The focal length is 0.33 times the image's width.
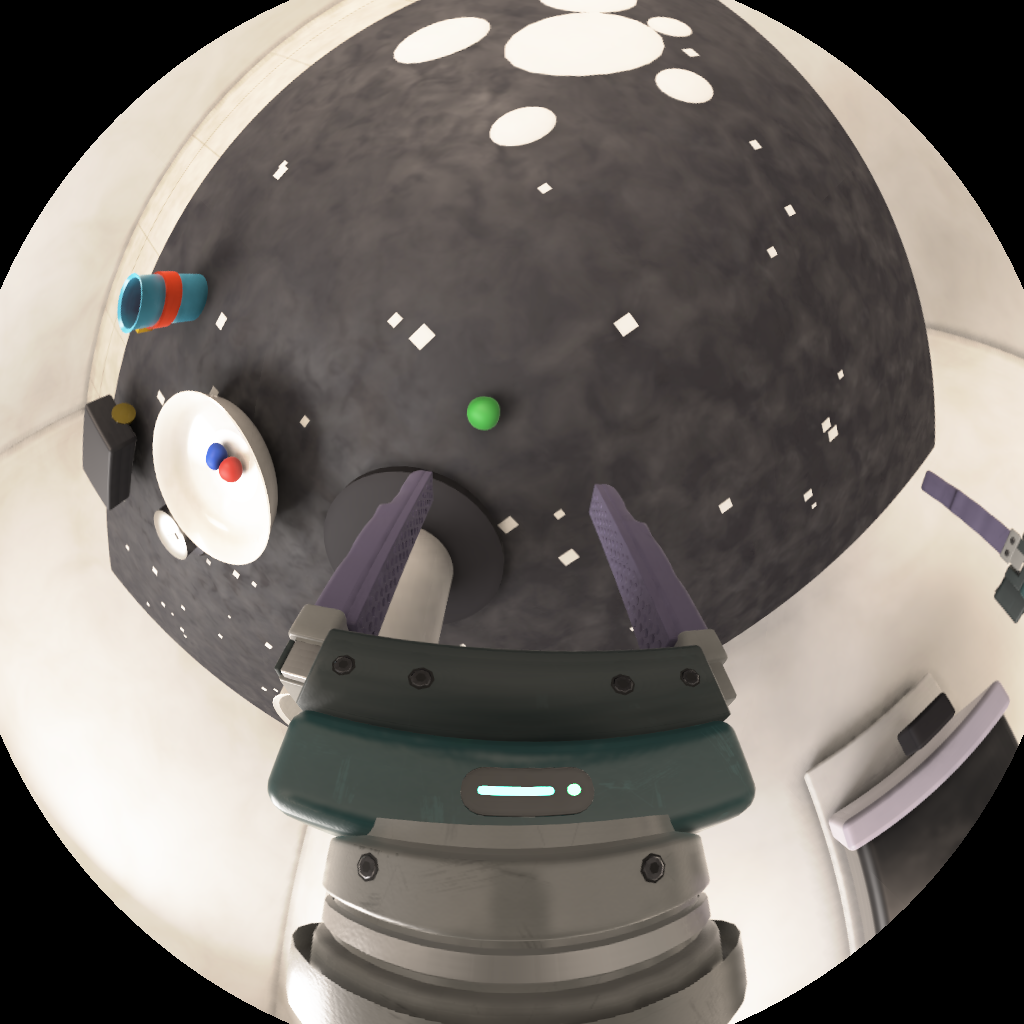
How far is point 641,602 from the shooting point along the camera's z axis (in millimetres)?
98

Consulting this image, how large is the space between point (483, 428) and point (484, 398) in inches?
0.89

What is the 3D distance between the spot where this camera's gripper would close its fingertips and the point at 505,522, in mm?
143

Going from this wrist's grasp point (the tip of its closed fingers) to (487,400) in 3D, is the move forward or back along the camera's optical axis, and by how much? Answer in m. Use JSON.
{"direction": "forward", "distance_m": 0.070}

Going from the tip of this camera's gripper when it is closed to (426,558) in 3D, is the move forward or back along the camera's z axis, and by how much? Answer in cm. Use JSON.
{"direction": "forward", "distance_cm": 10.0}

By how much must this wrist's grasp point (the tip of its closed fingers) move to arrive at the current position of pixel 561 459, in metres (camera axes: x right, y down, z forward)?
(0.041, -0.035, 0.113)

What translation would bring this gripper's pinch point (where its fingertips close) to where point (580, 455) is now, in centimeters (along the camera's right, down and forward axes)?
(5.8, -3.8, 11.1)

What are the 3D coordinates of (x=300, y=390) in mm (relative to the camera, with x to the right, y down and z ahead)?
(-189, -109, 247)

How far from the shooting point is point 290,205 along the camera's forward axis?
15.8 cm

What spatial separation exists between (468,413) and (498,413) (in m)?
0.022

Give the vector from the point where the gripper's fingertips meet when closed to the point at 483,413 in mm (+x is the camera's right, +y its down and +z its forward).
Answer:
(-21, -61, 69)

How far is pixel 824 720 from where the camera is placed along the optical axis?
32.4 centimetres

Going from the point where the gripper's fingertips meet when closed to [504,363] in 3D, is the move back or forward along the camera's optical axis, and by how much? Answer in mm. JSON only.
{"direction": "forward", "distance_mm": 74}

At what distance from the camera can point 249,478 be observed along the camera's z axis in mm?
280

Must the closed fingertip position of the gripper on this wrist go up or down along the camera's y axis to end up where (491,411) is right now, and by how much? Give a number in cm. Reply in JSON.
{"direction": "up", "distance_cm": 6.3}

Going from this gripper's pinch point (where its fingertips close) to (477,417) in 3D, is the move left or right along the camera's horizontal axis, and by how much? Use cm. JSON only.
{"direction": "left", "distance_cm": 2.6}

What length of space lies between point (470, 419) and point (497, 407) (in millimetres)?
22

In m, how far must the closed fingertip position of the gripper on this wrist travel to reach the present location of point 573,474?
0.132

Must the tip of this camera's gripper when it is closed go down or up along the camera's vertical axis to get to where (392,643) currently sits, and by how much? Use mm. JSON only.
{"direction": "down", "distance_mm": 36}

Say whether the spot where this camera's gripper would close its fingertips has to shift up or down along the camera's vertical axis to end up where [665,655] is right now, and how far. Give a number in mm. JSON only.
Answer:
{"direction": "down", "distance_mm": 40}
